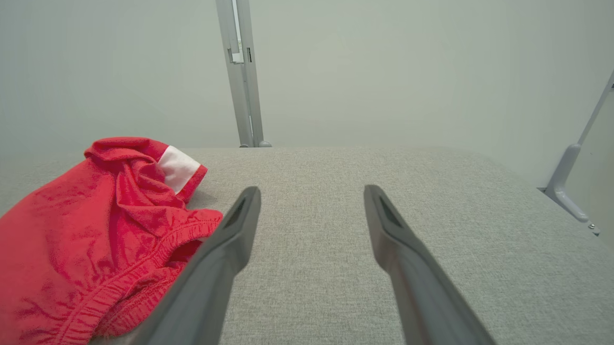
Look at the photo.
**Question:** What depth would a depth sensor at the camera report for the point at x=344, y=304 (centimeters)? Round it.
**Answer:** approximately 20 centimetres

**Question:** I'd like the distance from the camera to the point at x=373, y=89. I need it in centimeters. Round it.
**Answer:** approximately 67 centimetres

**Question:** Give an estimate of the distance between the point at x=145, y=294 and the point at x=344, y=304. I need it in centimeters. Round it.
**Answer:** approximately 15 centimetres

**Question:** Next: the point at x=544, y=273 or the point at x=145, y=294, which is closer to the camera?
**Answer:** the point at x=145, y=294

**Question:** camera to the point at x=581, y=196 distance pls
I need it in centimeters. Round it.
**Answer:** approximately 83 centimetres

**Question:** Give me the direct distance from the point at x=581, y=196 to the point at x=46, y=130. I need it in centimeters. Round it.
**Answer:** approximately 167 centimetres

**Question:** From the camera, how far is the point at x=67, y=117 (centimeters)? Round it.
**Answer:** approximately 69 centimetres

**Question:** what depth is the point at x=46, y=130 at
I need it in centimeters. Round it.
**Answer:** approximately 70 centimetres

